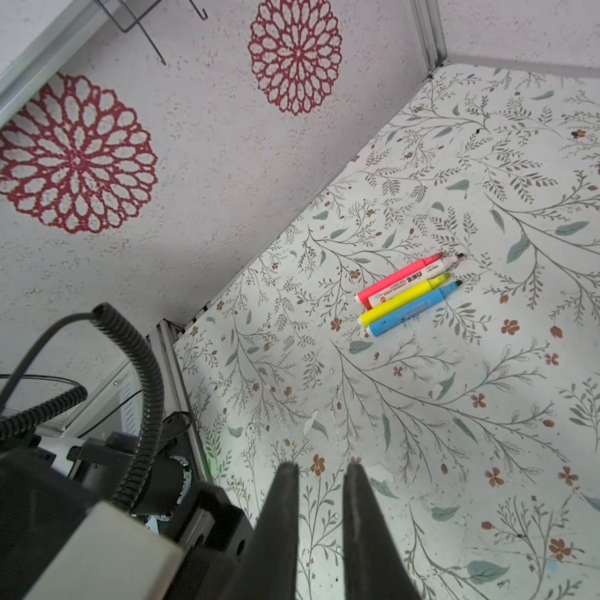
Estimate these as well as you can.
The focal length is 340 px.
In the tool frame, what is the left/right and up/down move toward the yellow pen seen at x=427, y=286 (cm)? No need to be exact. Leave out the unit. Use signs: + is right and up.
[13, -9]

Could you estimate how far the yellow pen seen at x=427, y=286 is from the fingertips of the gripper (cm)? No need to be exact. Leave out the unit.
34

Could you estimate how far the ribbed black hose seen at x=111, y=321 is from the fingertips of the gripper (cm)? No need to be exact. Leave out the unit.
11

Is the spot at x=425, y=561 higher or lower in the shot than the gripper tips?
lower

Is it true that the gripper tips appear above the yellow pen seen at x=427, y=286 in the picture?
no

